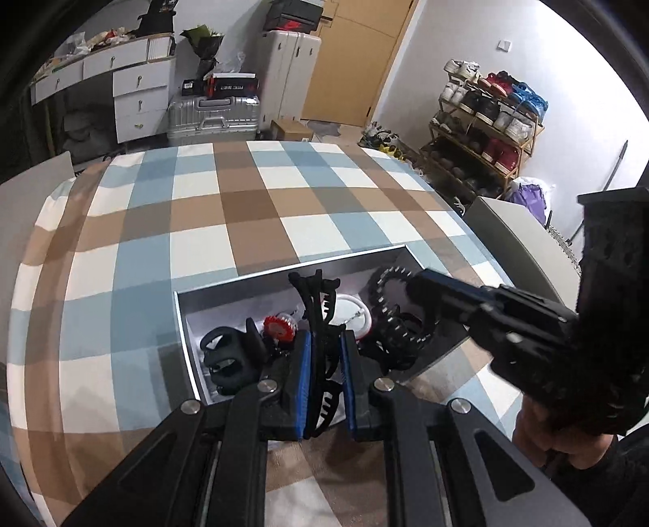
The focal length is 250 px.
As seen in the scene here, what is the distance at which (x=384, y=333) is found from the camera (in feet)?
0.562

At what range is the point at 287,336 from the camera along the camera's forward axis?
166 mm

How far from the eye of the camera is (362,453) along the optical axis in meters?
0.148

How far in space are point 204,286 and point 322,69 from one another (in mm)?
2136

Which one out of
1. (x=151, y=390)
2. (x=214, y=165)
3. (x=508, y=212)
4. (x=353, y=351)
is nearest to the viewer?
(x=353, y=351)

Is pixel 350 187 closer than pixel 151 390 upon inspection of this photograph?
No

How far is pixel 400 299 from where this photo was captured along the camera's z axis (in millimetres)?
200

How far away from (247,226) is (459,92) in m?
1.539

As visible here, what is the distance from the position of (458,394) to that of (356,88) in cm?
234.4

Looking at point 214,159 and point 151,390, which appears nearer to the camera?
point 151,390

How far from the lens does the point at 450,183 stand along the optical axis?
4.493 feet

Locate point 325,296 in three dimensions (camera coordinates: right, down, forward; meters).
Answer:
(0.000, 0.011, 0.137)

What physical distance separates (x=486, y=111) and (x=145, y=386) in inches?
63.07

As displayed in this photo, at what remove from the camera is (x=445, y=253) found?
33.1cm

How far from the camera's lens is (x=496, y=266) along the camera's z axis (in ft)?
1.177

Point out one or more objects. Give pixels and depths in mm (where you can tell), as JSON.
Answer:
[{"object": "shallow grey box", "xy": [185, 320]}, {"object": "shoe rack", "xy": [487, 122], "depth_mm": 950}, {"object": "drawer desk", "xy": [134, 93]}, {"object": "grey cabinet", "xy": [523, 239], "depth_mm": 367}, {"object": "red ornament", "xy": [278, 326], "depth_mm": 165}, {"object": "black studded band", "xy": [390, 320]}]

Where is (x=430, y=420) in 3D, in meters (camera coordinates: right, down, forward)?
(0.033, 0.045, 0.064)

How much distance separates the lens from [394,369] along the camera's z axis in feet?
0.556
